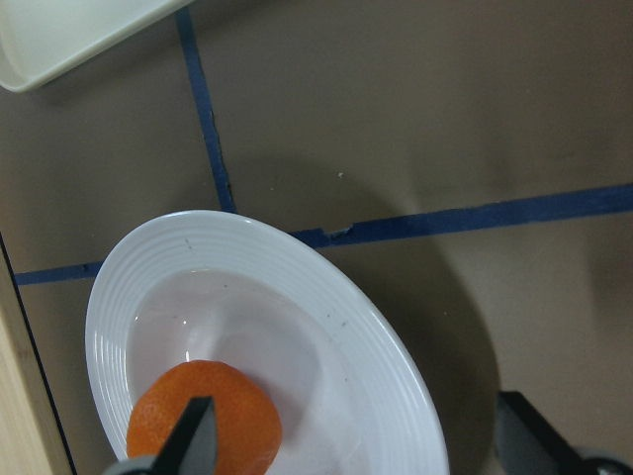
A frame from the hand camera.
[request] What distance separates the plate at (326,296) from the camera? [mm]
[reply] About 192 mm.
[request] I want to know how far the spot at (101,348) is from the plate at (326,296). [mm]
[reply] About 165 mm.
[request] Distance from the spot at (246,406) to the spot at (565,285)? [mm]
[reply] Close to 155 mm.
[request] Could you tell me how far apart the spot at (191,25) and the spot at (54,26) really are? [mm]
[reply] Close to 106 mm.
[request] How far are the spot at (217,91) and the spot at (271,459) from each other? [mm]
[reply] About 188 mm apart.
